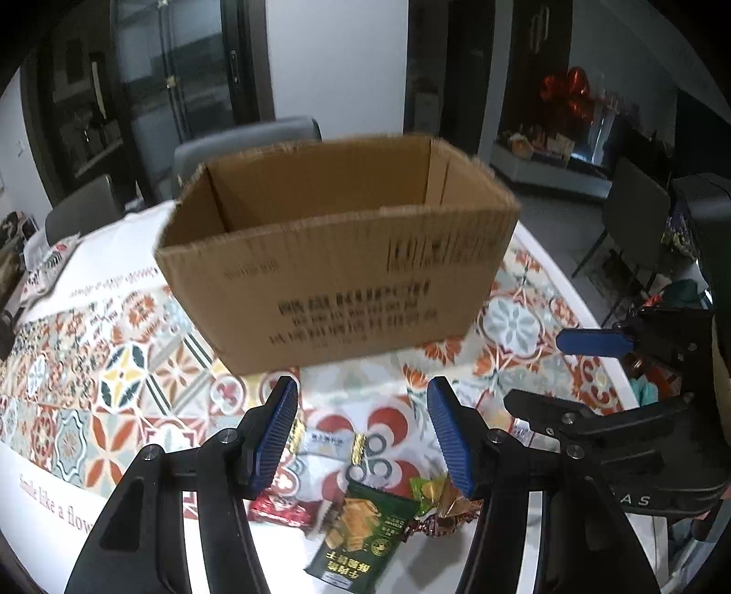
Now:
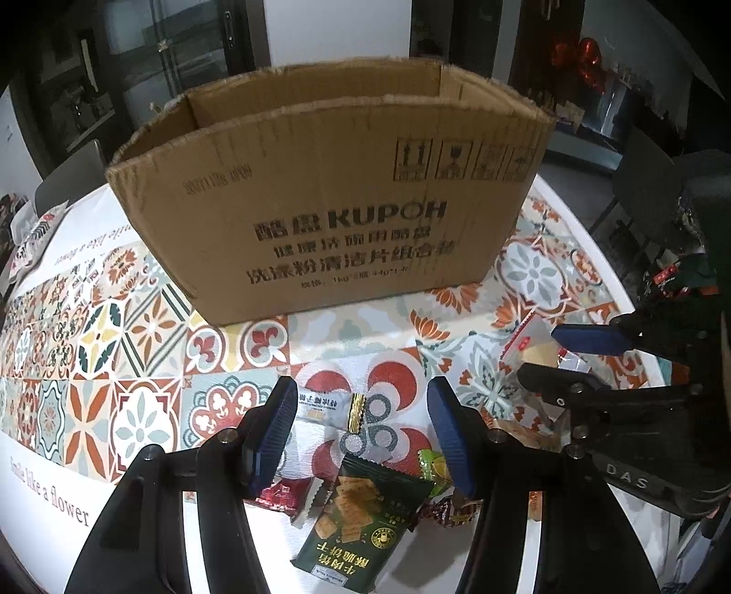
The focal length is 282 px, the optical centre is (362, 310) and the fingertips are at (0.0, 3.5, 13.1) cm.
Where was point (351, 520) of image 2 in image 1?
[355, 533]
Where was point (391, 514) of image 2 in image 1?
[387, 528]
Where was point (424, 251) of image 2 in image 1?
[413, 318]
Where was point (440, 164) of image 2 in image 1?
[424, 255]
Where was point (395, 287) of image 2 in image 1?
[389, 344]
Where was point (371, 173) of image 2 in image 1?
[369, 267]
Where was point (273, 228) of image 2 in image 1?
[293, 306]
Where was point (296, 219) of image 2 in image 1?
[311, 299]
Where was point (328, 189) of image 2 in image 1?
[337, 278]
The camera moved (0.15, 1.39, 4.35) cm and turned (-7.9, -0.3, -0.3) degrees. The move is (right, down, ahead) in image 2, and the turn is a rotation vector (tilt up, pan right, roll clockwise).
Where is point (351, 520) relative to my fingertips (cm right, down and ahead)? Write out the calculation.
In image 1: (355, 533)
Lens distortion: too large to triangulate
Estimated depth ≈ 12.4 cm
Right of the camera ≈ -0.6 cm
Down from the camera ≈ 11.6 cm
From the fingertips = (right, down, depth) - fingertips = (-0.6, 11.6, 12.4) - (0.0, 3.5, 13.1) = (-0.6, 8.1, -0.7) cm
Is that point where the fingertips would close? no
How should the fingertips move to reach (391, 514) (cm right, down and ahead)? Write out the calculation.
In image 1: (387, 528)
Lens distortion: too large to triangulate
Estimated depth ≈ 12.5 cm
Right of the camera ≈ 1.6 cm
Down from the camera ≈ 11.2 cm
From the fingertips = (right, down, depth) - fingertips = (1.6, 11.2, 12.5) - (0.0, 3.5, 13.1) = (1.6, 7.7, -0.6) cm
Is that point where the fingertips would close? no
